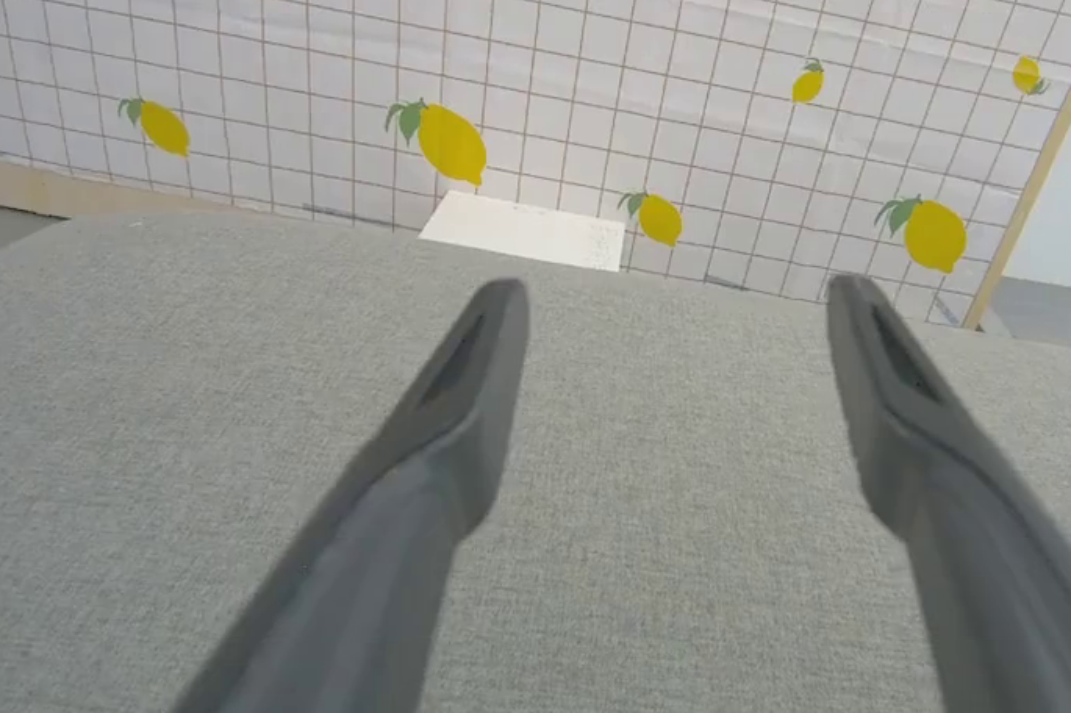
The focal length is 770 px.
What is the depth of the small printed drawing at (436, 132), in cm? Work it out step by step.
True span ≈ 12.2 cm
Edges: (403, 104), (482, 172)
Apparent span = √((482 − 403)² + (172 − 104)²) = 104 px
Distance = focal length × true span / apparent span = 770 × 12.2 / 104 = 90.3 cm
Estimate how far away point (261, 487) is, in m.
0.256
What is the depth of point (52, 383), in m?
0.283
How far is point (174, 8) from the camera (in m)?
0.862
